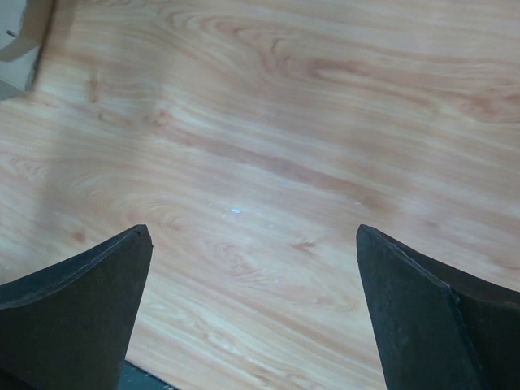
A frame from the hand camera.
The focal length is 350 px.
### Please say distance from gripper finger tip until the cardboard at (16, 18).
About 39.0 centimeters.

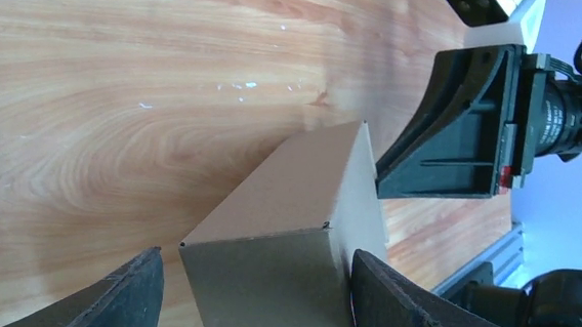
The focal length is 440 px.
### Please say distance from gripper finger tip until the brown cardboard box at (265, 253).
About 1.4 centimeters.

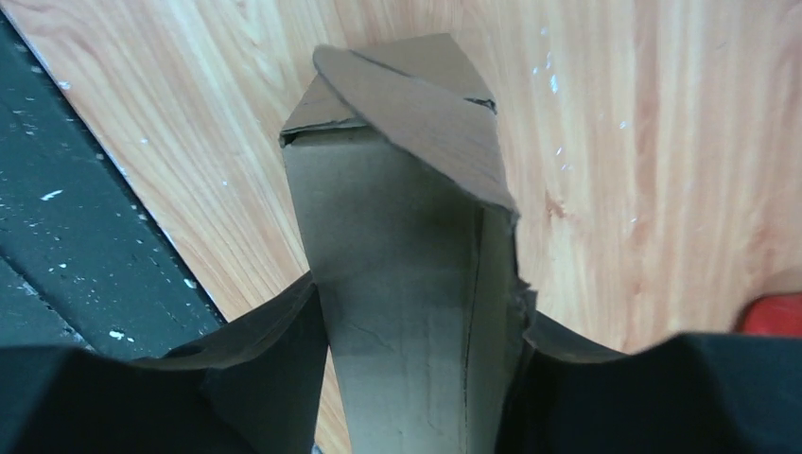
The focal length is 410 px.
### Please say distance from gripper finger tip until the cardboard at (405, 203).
About 5.6 centimeters.

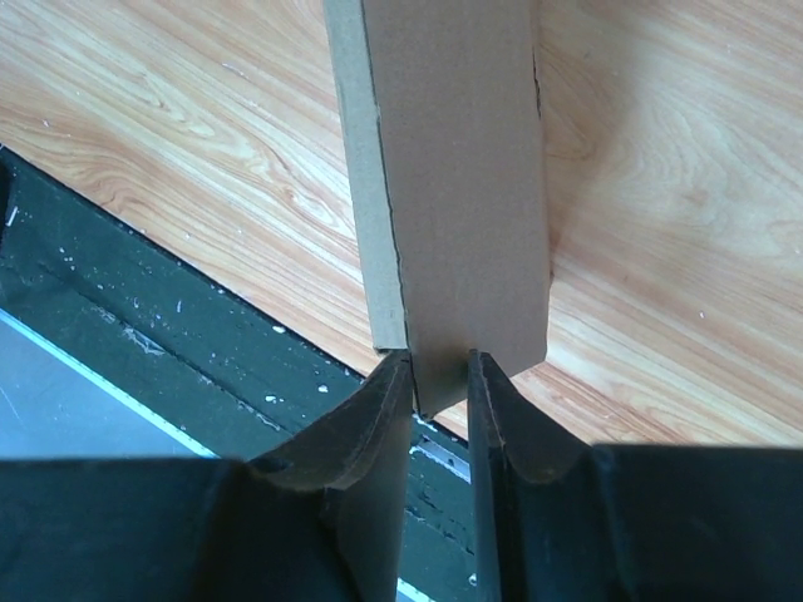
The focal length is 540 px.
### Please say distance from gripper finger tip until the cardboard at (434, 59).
About 8.0 centimeters.

